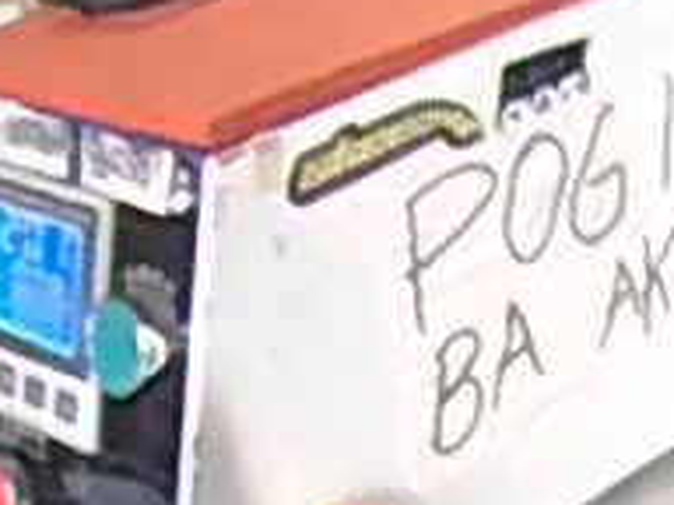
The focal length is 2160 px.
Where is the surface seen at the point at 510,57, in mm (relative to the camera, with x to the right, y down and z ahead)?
(50, -56, 619)

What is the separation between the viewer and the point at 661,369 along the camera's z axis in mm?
698

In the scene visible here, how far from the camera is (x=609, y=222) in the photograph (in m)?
0.666

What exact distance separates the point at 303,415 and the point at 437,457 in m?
0.056

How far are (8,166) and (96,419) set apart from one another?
0.257 feet

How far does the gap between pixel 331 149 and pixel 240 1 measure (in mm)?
120

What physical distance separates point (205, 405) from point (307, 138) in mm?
75

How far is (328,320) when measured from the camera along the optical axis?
1.934 feet

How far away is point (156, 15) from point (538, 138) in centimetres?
12.5

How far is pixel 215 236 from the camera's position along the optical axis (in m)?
0.557

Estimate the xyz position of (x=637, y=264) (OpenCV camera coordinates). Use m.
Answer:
(0.095, 0.004, 0.679)

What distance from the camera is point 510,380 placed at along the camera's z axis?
2.127 ft

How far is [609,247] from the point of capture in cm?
66.8

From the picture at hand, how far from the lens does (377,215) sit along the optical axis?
1.942ft

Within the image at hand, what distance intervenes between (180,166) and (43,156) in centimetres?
6.5

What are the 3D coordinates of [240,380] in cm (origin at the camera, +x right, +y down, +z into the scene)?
(-2.6, 3.4, 57.6)

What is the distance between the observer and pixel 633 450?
2.294ft

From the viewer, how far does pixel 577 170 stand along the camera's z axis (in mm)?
649
